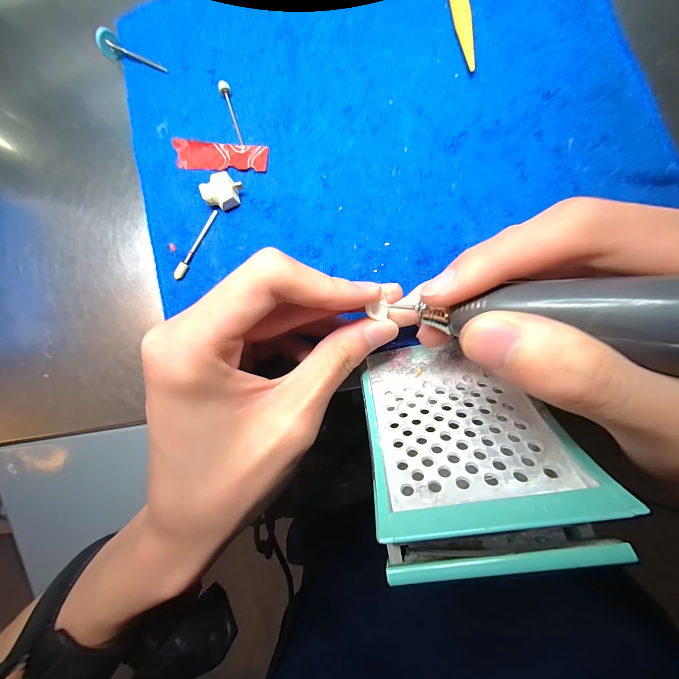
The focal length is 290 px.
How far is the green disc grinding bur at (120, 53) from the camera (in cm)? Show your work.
Opposite edges: (99, 26), (166, 74)
Real span ≈ 5.3 cm
Span in the image = √((166 − 99)² + (74 − 26)²) = 82 px
Depth = focal length × real span / span in the image = 290 × 5.3 / 82 = 18.7 cm
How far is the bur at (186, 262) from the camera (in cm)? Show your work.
Opposite edges: (217, 209), (175, 280)
Real span ≈ 5.0 cm
Span in the image = √((217 − 175)² + (280 − 209)²) = 82 px
Depth = focal length × real span / span in the image = 290 × 5.0 / 82 = 17.7 cm
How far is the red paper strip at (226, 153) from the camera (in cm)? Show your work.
Opposite edges: (176, 152), (268, 160)
Real span ≈ 5.6 cm
Span in the image = √((268 − 176)² + (160 − 152)²) = 92 px
Depth = focal length × real span / span in the image = 290 × 5.6 / 92 = 17.7 cm
